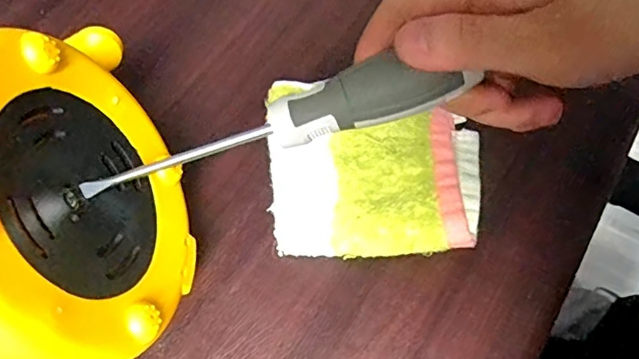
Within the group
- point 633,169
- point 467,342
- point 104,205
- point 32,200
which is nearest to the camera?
point 32,200

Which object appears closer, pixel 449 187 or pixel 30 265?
pixel 30 265

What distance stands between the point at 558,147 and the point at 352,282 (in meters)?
0.170

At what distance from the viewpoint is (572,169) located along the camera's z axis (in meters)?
0.364

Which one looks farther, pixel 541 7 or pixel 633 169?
pixel 633 169

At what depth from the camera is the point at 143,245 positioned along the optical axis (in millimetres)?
269

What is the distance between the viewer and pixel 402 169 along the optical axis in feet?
1.174

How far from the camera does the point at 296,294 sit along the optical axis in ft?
1.124

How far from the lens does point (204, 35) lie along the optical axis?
476 mm

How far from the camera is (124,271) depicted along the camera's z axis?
0.824 feet

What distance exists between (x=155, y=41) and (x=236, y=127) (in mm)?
126

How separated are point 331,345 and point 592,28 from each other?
0.754ft

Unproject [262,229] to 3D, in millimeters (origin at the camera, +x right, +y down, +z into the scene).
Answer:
(-39, 35, 365)

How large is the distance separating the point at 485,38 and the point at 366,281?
7.76 inches

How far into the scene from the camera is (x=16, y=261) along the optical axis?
0.193 m

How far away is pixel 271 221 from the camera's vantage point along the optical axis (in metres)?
0.365

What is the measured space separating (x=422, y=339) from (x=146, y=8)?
379 millimetres

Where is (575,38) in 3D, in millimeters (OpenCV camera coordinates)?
(88, -49, 183)

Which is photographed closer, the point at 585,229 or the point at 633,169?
the point at 585,229

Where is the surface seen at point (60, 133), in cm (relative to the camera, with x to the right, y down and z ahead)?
(-12.1, -2.1, 24.6)

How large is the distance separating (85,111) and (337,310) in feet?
0.620

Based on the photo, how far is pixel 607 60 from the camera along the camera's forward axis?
187 millimetres

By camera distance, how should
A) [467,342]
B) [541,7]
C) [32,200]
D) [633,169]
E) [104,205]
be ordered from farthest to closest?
[633,169] > [467,342] > [104,205] > [32,200] > [541,7]
